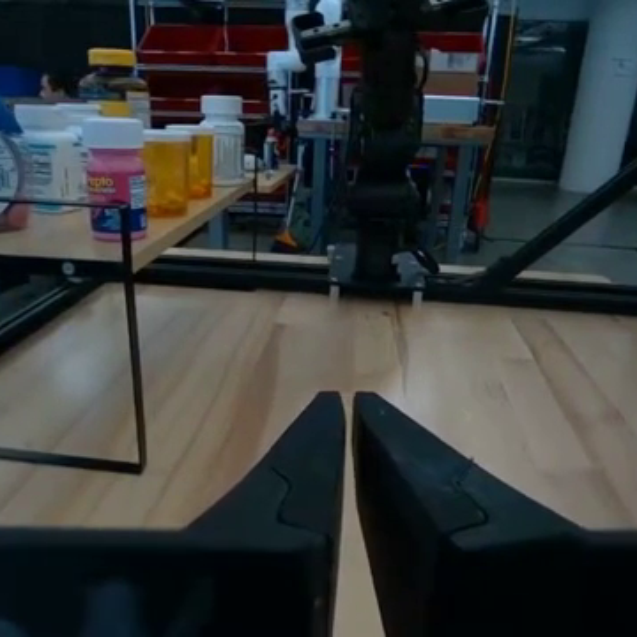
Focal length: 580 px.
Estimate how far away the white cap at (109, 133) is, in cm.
35.8
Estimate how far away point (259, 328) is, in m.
0.647
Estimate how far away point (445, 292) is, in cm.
75.3
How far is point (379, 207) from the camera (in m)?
0.712
